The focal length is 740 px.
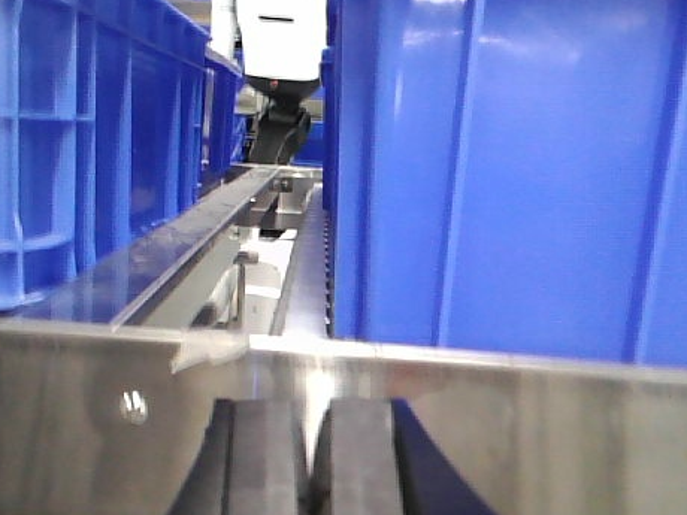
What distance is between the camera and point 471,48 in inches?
9.14

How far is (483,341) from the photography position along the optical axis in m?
0.263

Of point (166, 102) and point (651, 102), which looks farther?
point (166, 102)

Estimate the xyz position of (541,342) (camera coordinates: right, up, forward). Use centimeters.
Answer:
(6.9, -3.0, 26.3)

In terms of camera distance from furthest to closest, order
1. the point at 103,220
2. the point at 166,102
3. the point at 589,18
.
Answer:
1. the point at 166,102
2. the point at 103,220
3. the point at 589,18

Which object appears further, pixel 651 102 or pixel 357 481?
pixel 651 102

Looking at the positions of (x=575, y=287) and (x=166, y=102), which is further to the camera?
(x=166, y=102)

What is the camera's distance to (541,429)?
0.249m

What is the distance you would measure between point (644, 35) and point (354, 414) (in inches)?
7.23

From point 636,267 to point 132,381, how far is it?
0.566ft

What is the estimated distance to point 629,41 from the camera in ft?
0.776

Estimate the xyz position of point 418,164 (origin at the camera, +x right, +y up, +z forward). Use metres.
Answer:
(0.025, 0.031, 0.246)

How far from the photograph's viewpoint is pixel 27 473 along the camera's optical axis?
0.791 ft

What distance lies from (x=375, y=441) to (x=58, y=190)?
260 mm

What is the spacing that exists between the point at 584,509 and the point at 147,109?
1.204 ft

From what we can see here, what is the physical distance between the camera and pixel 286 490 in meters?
0.090

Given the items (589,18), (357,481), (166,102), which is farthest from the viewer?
(166,102)

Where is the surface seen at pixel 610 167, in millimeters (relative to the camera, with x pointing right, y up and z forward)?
(87, 29, 247)

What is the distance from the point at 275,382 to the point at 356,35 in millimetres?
120

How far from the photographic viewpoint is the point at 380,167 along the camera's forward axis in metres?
0.246

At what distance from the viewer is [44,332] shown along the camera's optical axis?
0.241 metres

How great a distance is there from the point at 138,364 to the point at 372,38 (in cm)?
13.2

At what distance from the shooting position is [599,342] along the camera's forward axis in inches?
10.35
